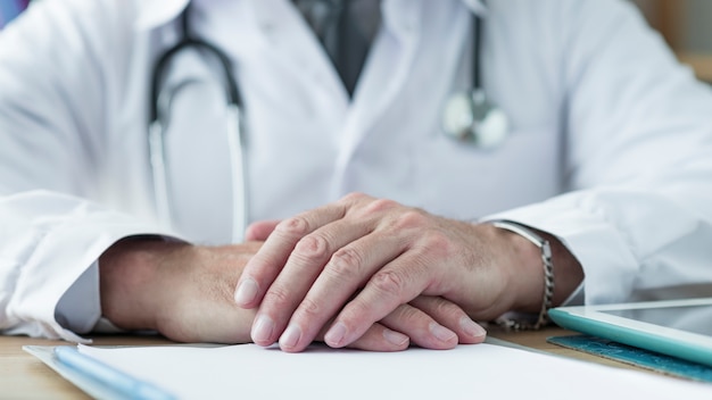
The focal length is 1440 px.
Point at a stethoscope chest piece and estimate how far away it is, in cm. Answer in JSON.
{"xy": [474, 119], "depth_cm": 118.3}
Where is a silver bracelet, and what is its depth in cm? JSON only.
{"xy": [546, 277], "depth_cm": 83.7}
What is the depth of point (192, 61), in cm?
117.1
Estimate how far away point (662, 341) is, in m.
0.690
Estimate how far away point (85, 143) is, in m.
1.180
